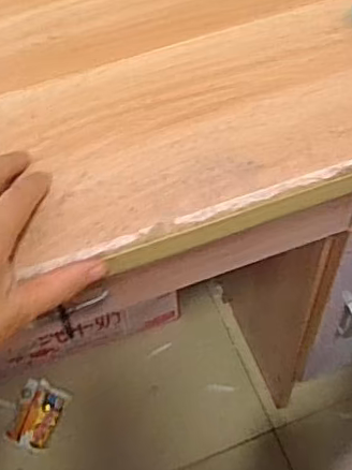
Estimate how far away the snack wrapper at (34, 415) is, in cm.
100.1
